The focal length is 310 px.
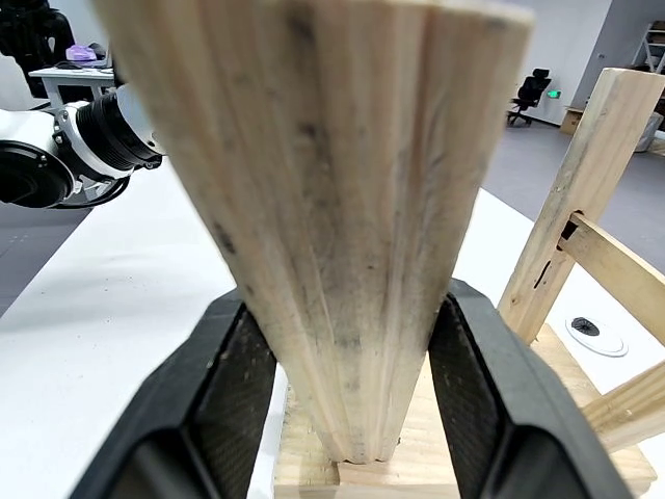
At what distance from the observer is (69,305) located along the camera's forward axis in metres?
0.318

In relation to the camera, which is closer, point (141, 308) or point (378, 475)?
point (378, 475)

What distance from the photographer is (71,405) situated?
0.232m

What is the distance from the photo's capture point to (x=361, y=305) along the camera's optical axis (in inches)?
2.58

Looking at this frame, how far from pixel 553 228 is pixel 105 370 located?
13.93 inches

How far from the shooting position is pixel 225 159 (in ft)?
0.154

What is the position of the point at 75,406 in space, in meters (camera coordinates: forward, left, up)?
(0.232, 0.199, -0.105)

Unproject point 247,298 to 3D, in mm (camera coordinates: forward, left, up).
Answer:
(66, 20, -7)

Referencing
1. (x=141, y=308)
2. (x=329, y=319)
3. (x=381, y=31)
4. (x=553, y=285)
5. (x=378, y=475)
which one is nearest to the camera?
(x=381, y=31)

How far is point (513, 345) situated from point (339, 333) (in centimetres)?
3.5

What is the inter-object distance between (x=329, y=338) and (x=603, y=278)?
179 mm

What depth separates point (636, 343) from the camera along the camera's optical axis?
301mm

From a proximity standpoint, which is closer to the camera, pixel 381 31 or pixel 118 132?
pixel 381 31

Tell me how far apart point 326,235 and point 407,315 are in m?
0.028

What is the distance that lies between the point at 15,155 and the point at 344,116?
338 mm

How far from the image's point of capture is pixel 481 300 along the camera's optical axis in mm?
71

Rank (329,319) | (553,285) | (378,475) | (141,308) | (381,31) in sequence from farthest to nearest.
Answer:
(141,308), (553,285), (378,475), (329,319), (381,31)

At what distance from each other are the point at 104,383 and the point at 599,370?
1.357 feet

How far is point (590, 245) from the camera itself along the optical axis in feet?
0.606

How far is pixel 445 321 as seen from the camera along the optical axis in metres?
0.072

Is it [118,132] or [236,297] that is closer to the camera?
[236,297]

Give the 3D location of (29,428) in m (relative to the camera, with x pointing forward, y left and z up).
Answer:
(0.217, 0.221, -0.115)

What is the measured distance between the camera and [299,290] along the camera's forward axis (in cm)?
6.3
